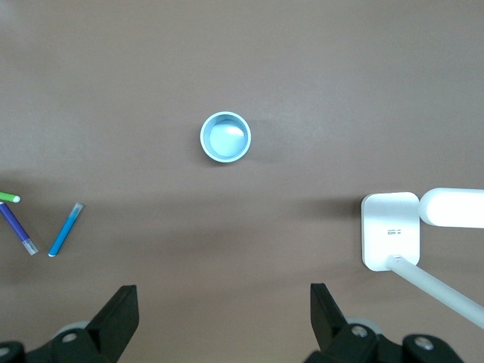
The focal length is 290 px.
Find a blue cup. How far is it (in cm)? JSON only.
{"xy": [225, 136], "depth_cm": 60.8}
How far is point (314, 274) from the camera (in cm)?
64.7
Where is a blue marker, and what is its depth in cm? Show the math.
Position in the image: (57, 243)
Opposite edges: (50, 256), (80, 203)
Apparent size = sqrt((80 - 50)^2 + (256 - 203)^2) = 61 px
Actual size: about 13.5 cm
Distance = focal length * actual size / apparent size = 290 * 13.5 / 61 = 64.2 cm
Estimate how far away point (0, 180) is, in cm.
63.3
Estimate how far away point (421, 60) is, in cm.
60.1
